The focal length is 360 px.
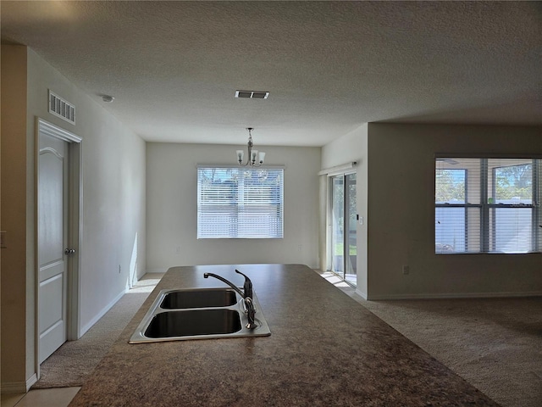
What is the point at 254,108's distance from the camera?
4.01m

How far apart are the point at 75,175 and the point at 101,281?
1.35m

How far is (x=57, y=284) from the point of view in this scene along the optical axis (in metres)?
3.16

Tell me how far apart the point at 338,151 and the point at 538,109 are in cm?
271

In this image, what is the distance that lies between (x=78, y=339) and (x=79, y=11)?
2.83 meters

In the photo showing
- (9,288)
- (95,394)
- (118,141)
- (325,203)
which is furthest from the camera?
(325,203)

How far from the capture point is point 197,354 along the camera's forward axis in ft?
4.12

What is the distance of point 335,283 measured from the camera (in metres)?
5.80

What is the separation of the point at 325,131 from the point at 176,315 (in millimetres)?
4187

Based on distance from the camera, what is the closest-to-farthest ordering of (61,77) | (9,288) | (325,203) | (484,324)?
1. (9,288)
2. (61,77)
3. (484,324)
4. (325,203)

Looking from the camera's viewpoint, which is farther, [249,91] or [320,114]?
[320,114]

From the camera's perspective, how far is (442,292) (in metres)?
4.95

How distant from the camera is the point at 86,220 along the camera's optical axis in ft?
11.8

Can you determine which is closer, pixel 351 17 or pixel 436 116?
pixel 351 17

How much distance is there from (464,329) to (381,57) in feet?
9.50

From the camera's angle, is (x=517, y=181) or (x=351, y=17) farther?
(x=517, y=181)

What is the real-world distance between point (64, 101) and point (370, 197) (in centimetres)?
365

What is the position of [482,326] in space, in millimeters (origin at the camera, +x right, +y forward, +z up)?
(2259, 3838, -1308)

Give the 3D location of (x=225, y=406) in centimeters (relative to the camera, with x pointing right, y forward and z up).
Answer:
(-12, 94, -53)

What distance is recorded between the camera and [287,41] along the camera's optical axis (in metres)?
2.32

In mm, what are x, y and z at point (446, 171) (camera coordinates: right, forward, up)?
(2457, 5020, 444)

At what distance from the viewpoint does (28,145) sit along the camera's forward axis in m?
2.46

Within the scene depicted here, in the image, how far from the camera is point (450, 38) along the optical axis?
229 centimetres
